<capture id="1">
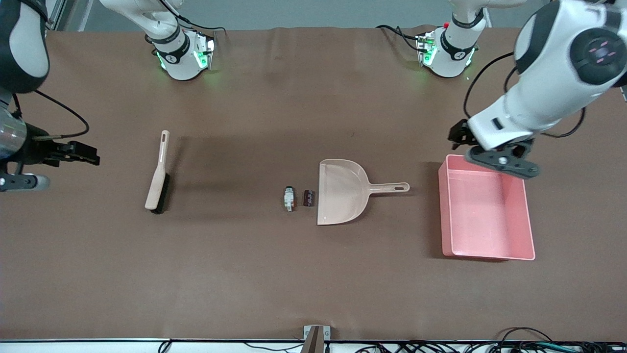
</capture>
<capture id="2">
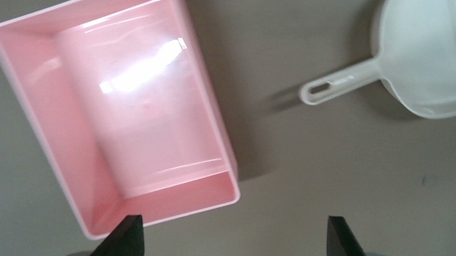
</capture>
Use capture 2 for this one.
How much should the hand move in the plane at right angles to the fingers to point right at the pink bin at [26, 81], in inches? left by 11.9; up by 3.4
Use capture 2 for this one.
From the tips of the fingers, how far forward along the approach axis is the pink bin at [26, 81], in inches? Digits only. 10.5
